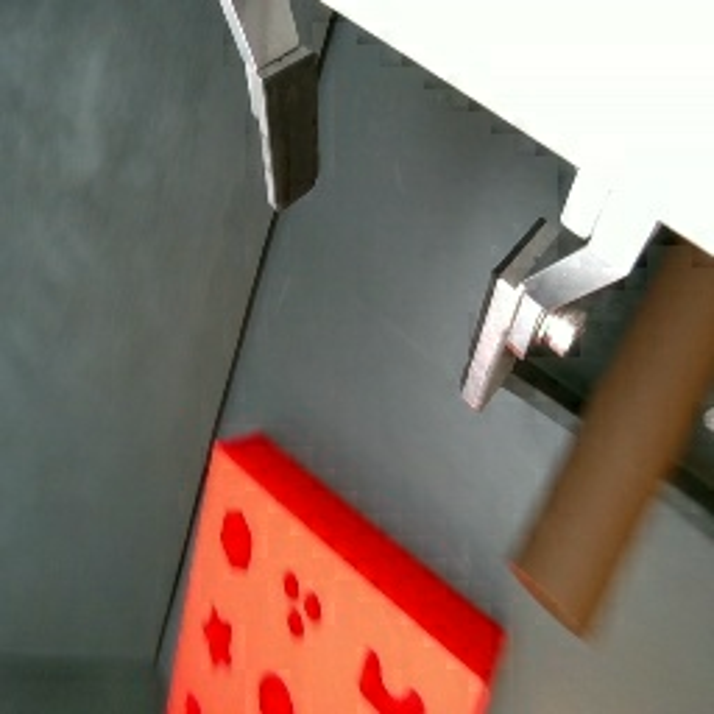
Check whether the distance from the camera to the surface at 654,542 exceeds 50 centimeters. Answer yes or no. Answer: No
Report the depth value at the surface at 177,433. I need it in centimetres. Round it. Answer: Looks like 40 centimeters.
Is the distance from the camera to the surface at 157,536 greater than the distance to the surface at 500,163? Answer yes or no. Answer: Yes
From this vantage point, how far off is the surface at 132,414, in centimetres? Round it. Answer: Estimated at 39 centimeters.
